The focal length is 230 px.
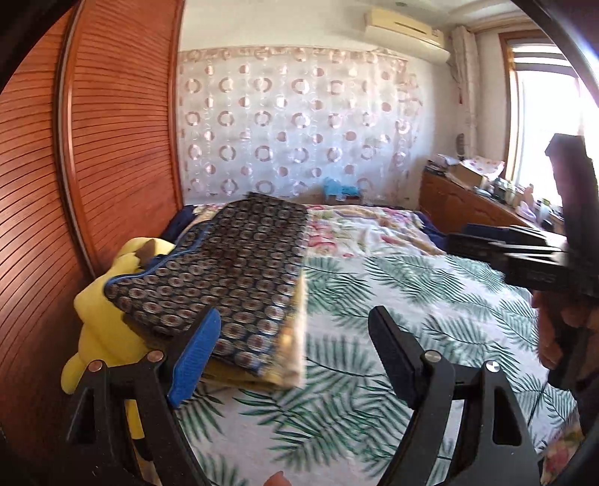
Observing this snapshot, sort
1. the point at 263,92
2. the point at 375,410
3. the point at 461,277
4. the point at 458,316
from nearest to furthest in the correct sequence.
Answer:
the point at 375,410 < the point at 458,316 < the point at 461,277 < the point at 263,92

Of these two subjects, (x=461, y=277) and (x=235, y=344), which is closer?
(x=235, y=344)

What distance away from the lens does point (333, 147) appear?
1.804 m

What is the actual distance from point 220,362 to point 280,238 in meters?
0.177

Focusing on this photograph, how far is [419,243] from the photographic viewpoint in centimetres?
101.2

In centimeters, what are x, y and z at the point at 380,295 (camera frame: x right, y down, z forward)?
(12.6, 6.2, 31.5)

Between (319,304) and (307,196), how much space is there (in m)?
1.802

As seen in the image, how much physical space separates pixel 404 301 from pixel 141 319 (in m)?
0.322

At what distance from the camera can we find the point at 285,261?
0.890 ft

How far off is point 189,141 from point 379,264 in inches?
76.97

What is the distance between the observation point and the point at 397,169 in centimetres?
188.1

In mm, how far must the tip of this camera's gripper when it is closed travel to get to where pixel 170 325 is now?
107

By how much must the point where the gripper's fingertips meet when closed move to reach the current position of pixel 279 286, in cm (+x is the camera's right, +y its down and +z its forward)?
(-1.5, 0.1, 10.7)

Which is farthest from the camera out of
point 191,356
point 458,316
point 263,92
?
point 263,92

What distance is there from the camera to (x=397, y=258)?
397 mm

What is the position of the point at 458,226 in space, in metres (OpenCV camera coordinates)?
(1.304, -0.201, 1.484)

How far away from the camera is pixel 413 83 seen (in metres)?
1.466

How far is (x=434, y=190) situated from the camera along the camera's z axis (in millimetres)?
1777

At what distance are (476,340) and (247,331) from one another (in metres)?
0.292

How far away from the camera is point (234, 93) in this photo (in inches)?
60.08

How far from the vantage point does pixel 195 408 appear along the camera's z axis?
0.167 metres

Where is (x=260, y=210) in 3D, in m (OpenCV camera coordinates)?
(-0.049, -0.062, 0.341)

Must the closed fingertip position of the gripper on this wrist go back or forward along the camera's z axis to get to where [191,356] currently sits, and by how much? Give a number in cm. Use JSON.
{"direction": "back", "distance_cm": 5.4}

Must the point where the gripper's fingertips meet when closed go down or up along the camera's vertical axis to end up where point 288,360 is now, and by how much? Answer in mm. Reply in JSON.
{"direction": "down", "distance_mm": 66}

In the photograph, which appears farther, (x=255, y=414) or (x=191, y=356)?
(x=255, y=414)

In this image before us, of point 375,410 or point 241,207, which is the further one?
point 241,207

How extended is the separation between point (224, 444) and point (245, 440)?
0.064 ft
